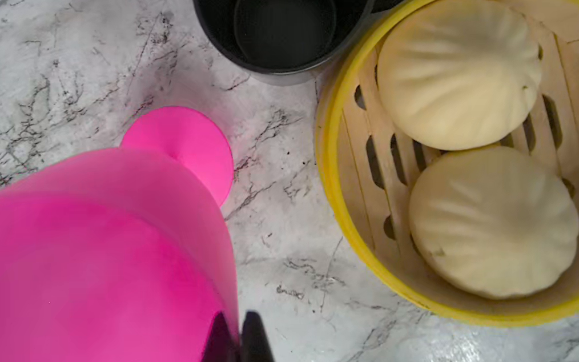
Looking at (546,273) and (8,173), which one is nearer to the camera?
(546,273)

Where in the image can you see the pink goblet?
[59, 309]

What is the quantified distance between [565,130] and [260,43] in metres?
0.181

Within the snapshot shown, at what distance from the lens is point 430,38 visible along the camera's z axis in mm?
185

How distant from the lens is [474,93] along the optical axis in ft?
0.616

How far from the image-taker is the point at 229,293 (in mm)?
98

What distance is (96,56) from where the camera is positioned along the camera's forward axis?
0.256 m

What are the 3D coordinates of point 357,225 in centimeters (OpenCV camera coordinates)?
(3.5, 2.1, 22.3)

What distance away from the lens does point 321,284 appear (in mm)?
279

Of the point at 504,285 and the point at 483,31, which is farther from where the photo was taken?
the point at 504,285

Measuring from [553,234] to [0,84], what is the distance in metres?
0.358

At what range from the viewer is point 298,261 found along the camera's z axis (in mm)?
277

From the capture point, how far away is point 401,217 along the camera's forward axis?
0.761 feet

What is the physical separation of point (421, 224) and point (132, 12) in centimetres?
22.7

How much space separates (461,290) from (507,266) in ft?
0.088

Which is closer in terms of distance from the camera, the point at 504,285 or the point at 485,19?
the point at 485,19

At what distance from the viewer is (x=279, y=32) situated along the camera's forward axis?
0.250m

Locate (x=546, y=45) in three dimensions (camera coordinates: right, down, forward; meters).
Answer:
(0.140, -0.071, 0.226)
